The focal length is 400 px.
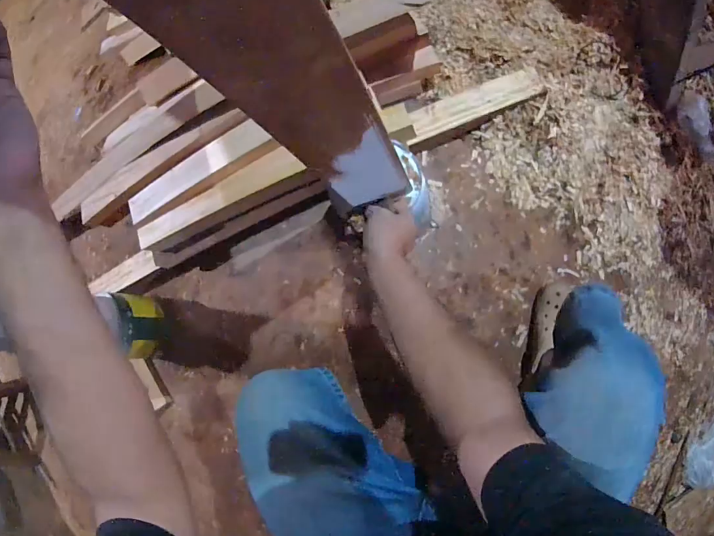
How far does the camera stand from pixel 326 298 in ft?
2.855

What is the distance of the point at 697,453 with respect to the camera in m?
0.607

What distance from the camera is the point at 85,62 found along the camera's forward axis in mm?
1236

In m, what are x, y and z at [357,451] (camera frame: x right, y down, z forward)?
(0.001, 0.239, 0.487)

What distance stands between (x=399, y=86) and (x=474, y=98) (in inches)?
6.51

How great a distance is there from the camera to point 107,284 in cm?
95.3

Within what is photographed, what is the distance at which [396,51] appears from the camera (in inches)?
29.32

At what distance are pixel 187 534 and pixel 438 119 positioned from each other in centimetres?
80.9

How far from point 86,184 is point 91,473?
0.920 metres

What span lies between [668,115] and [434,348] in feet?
2.750

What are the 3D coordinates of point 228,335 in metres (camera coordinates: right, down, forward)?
(-0.308, 0.165, 0.930)

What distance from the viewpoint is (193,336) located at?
96.6 centimetres

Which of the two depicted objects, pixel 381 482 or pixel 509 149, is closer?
pixel 381 482

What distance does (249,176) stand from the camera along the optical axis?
0.783m

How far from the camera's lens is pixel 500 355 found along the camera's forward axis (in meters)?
0.765

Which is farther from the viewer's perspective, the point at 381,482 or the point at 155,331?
the point at 155,331

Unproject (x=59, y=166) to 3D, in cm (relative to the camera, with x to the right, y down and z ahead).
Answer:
(-111.4, -36.6, 117.2)

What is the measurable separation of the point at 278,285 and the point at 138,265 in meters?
0.377

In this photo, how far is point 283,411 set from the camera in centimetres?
50.4

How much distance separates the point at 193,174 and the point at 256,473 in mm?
630

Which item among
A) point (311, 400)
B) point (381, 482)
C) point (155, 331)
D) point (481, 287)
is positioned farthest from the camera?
point (155, 331)

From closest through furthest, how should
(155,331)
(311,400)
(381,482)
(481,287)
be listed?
(381,482) < (311,400) < (481,287) < (155,331)
